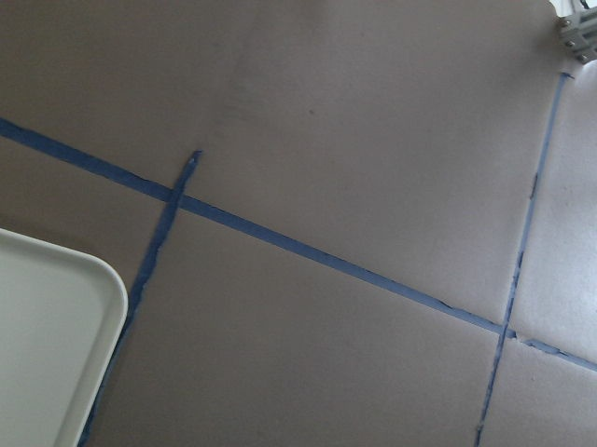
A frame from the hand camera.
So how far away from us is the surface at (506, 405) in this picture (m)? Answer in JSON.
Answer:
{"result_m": 0.500}
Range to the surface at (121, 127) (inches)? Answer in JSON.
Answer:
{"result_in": 11.2}
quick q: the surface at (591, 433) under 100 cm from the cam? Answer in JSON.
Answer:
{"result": true}
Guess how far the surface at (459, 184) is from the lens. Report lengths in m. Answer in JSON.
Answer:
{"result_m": 0.456}
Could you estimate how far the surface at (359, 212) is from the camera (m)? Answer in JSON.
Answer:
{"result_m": 0.388}
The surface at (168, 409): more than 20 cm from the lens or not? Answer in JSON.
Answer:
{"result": true}
